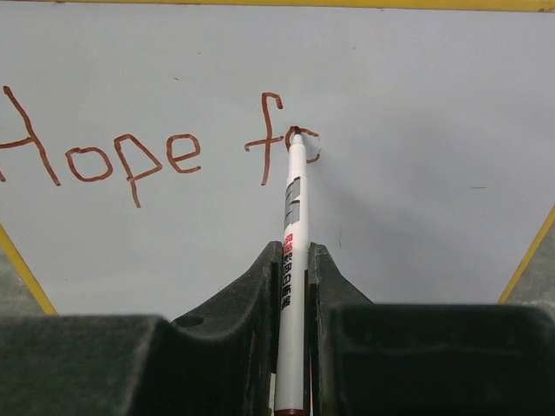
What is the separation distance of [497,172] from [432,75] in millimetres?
85

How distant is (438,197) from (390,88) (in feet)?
0.276

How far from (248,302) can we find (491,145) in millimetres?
185

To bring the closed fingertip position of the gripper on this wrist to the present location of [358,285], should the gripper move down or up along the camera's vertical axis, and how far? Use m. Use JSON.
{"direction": "down", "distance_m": 0.039}

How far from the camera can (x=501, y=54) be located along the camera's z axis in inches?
6.85

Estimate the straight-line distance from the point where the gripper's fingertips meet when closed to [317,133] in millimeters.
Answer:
73

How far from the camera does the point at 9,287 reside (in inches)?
13.65

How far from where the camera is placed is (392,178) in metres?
0.216

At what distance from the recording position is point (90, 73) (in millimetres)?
168

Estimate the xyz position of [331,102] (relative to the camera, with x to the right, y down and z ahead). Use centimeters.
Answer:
(2.7, -5.2, 18.4)

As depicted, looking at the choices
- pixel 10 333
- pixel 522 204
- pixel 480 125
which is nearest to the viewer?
pixel 10 333

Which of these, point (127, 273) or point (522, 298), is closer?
point (127, 273)

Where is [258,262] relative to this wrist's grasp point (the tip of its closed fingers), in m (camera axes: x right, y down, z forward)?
(-0.015, 0.000, -0.022)

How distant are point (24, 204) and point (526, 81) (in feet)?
0.886

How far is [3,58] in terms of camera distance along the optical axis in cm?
16.3

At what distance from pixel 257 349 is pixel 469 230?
22.0 cm

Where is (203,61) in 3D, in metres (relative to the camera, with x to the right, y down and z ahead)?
(-0.032, -0.064, 0.168)

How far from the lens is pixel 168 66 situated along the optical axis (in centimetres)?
16.8

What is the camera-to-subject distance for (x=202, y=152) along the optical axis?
0.196 metres

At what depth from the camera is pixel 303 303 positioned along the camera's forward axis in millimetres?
116

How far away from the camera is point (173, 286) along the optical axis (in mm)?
255

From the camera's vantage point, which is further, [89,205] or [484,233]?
[484,233]

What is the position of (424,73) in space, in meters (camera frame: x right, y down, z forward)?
(0.072, -0.066, 0.178)

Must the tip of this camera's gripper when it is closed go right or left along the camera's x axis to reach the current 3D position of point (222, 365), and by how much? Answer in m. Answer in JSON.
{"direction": "left", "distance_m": 0.016}

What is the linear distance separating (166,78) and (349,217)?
12.9 cm

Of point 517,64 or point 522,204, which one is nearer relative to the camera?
point 517,64

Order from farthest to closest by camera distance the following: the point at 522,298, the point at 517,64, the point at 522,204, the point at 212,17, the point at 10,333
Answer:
the point at 522,298
the point at 522,204
the point at 517,64
the point at 212,17
the point at 10,333
